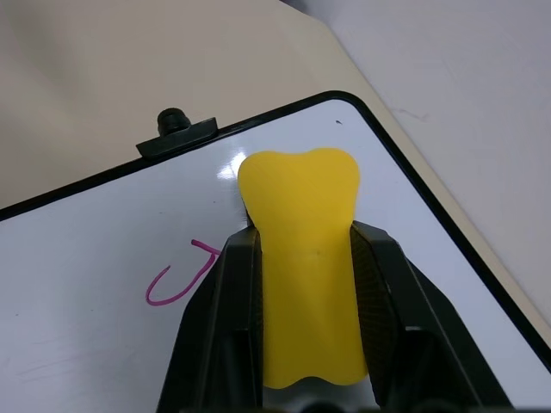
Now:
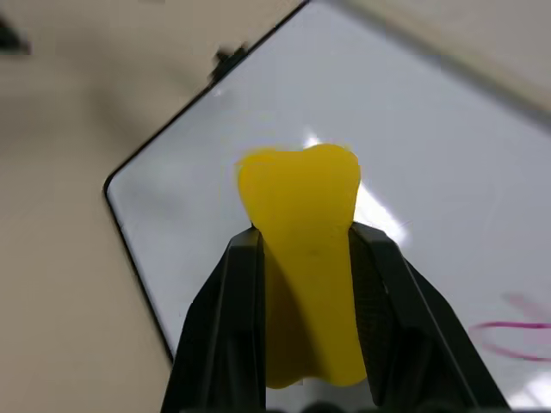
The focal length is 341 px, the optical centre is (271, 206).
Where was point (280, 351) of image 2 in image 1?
moved
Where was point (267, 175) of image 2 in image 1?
moved
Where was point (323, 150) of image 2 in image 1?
moved
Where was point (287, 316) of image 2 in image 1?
moved
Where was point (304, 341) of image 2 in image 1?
moved
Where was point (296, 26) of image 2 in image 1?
[320, 110]
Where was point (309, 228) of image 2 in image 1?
moved
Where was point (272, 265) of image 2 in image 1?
moved
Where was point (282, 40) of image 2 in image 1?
[293, 123]
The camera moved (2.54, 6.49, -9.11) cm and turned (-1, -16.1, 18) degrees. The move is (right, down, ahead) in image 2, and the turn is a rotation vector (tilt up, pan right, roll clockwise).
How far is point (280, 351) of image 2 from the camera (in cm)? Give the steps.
Match in image 1: it moved, so can't triangulate
Depth by eye ≈ 9.1 cm
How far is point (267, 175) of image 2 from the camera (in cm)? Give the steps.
Match in image 1: it moved, so can't triangulate
Depth by eye ≈ 9.9 cm
